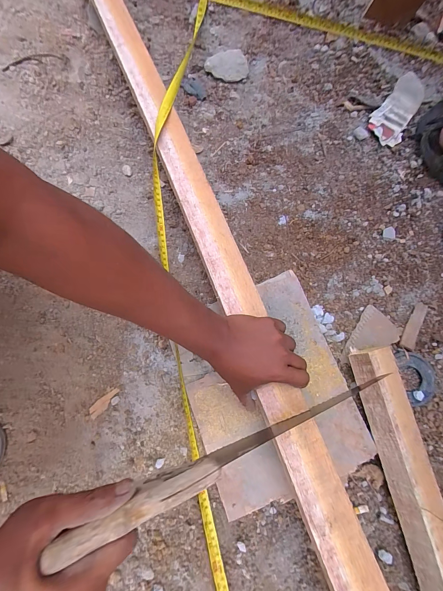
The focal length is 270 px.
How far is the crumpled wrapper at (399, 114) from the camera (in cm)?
58.0
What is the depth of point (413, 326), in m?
0.469
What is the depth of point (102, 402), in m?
0.443
